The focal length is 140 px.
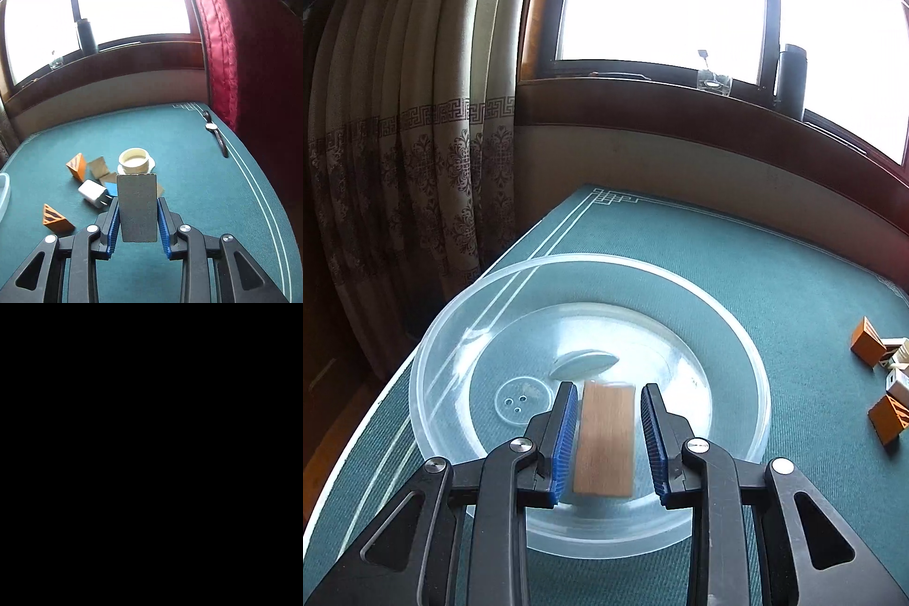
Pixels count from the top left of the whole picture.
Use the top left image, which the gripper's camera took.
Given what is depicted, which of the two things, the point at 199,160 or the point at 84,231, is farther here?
the point at 199,160

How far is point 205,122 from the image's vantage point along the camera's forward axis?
14.13 inches

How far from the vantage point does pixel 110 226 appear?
0.253ft

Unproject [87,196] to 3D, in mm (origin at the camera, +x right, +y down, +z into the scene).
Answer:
(-93, 65, 188)

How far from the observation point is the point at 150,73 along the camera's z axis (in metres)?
0.481

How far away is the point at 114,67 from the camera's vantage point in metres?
0.460

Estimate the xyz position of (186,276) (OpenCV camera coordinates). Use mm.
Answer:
(17, 52, 43)

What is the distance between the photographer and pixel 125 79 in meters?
0.490

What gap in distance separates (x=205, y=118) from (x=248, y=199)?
256 mm

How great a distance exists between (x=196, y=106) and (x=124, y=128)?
255 millimetres

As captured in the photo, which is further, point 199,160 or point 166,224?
point 199,160

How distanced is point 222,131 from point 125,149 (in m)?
0.231

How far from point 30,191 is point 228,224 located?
38.2 centimetres

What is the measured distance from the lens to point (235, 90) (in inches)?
10.77

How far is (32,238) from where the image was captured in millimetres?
143

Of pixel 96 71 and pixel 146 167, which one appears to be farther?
pixel 96 71

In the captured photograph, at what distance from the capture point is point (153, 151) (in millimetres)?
286
